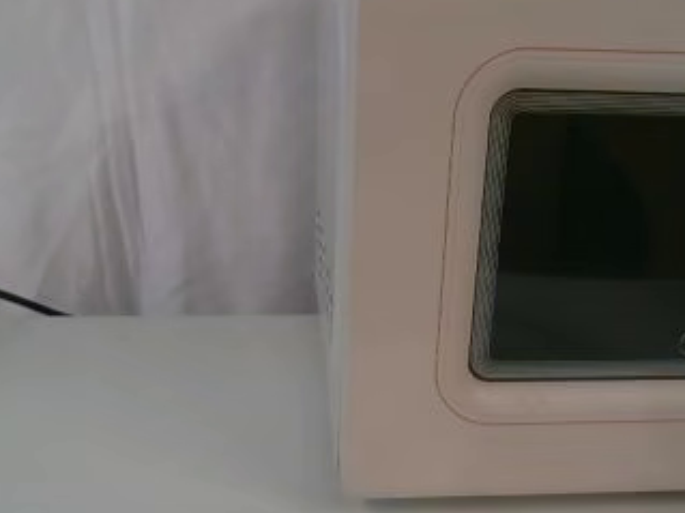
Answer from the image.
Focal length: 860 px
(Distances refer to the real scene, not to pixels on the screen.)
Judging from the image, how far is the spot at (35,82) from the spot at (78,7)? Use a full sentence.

The distance of the spot at (35,82) from the spot at (78,7) is about 64 mm.

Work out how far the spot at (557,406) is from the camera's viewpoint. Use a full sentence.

In this image, the depth of the spot at (557,406) is roughly 390 mm.

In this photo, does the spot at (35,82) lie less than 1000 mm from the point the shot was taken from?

Yes

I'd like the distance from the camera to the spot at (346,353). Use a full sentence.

The image puts the spot at (346,353) at a depth of 369 mm.

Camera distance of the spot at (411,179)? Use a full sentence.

The image puts the spot at (411,179) at a depth of 345 mm.

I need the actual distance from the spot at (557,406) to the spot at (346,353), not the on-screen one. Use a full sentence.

The spot at (557,406) and the spot at (346,353) are 104 mm apart.

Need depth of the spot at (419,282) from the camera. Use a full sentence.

From where the picture was taken, the spot at (419,282) is about 361 mm away.

